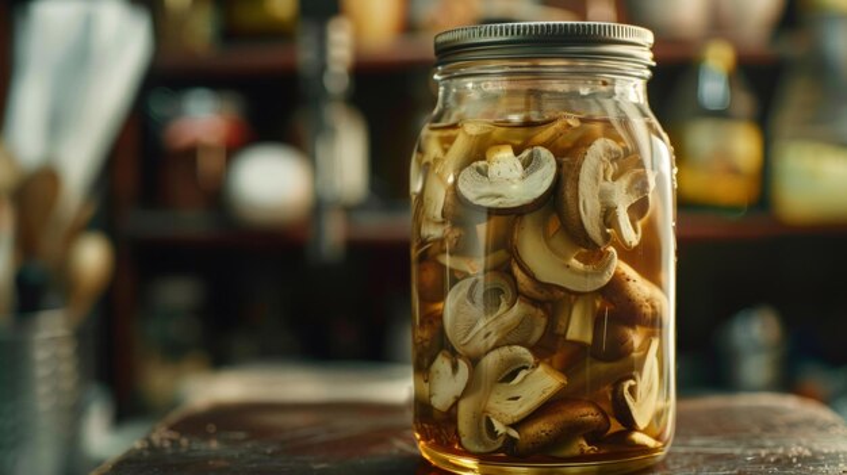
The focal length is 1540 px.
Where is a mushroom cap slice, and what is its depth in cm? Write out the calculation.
Location: (604, 195)
Edges: (601, 246), (606, 138)
Size in pixels = sqrt((606 - 601)^2 + (246 - 138)^2) = 108 px
Physical size ≈ 4.6 cm
Depth = focal length * physical size / size in pixels = 1540 * 4.6 / 108 = 65.6 cm
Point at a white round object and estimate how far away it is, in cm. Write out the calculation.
Location: (269, 184)
Edges: (226, 183), (313, 187)
Size in pixels = sqrt((313 - 226)^2 + (187 - 183)^2) = 87 px
Physical size ≈ 8.5 cm
Depth = focal length * physical size / size in pixels = 1540 * 8.5 / 87 = 150.5 cm
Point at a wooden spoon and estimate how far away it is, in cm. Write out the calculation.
Location: (87, 272)
Edges: (75, 326), (98, 232)
Size in pixels = sqrt((98 - 75)^2 + (326 - 232)^2) = 97 px
Physical size ≈ 7.7 cm
Depth = focal length * physical size / size in pixels = 1540 * 7.7 / 97 = 122.2 cm
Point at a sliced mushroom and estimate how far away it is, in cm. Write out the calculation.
Location: (448, 175)
Edges: (421, 237), (475, 122)
Size in pixels = sqrt((475 - 421)^2 + (237 - 122)^2) = 127 px
Physical size ≈ 5.5 cm
Depth = focal length * physical size / size in pixels = 1540 * 5.5 / 127 = 66.7 cm
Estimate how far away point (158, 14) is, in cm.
158.4
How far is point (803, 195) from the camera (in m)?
1.462
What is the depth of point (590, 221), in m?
0.644
